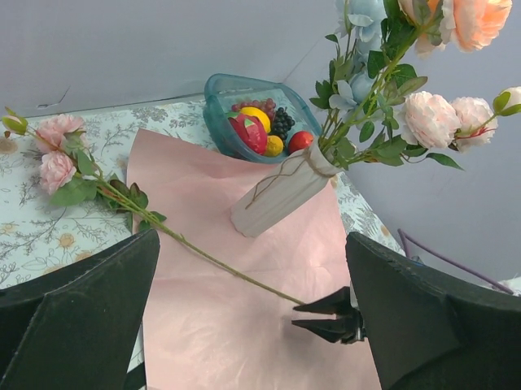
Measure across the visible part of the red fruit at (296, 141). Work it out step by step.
Physical size ~ 7.1 cm
Opposite edges: (288, 145), (312, 135)
Size in pixels = sqrt((312 - 288)**2 + (145 - 135)**2) = 26 px
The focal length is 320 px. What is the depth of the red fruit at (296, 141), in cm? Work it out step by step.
Distance = focal length * physical size / size in pixels = 320 * 7.1 / 26 = 87.4 cm
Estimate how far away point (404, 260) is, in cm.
10.3
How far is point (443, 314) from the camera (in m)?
0.072
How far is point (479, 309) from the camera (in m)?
0.061
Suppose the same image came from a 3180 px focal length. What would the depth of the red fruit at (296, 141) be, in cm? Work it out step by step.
Distance = focal length * physical size / size in pixels = 3180 * 7.1 / 26 = 868.4 cm
